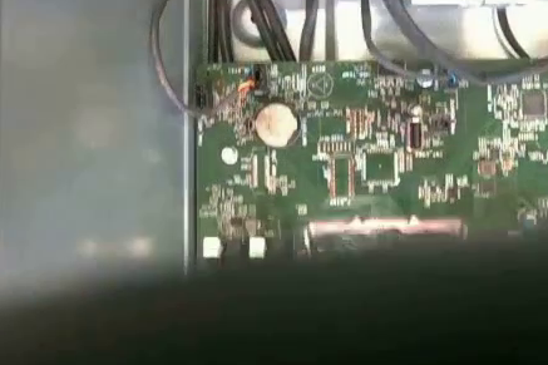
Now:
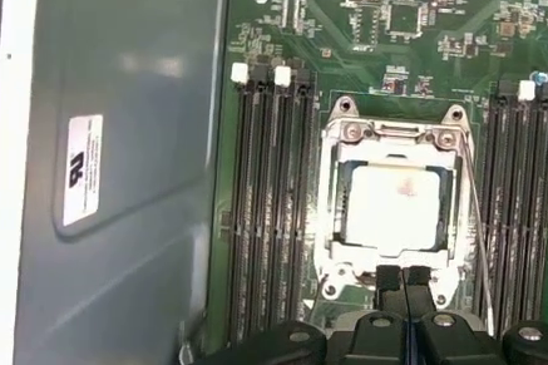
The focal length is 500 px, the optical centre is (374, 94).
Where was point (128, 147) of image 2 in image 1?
out of view
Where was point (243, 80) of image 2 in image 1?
[217, 255]
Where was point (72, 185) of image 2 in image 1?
out of view
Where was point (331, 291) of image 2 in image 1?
out of view
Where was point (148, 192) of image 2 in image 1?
out of view
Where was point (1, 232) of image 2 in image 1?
out of view
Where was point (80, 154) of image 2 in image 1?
out of view
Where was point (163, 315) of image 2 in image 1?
out of view
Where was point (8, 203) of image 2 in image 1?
out of view
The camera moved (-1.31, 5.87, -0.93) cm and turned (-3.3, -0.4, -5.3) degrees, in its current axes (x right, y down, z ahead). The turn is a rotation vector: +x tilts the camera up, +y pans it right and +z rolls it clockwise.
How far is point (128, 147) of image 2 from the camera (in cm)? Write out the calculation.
Match in image 1: out of view, so can't triangulate
Depth ≈ 16.7 cm
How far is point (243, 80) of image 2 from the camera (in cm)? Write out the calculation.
Match in image 1: (217, 255)
Lens distortion: small
Corrected for the turn = (217, 255) rotated by (3.3, 0.4, 5.3) degrees = (211, 209)
Disparity in y = 209 - 80 = 129 px
Pixels from centre = 209 - 94 = 115 px
Depth = (focal length * move down - pixels from centre * move ahead) / disparity = (500 * 5.87 - 115 * (-0.93)) / 129 = (2935 - (-106.95)) / 129 = 3041.95 / 129 = 23.6 cm
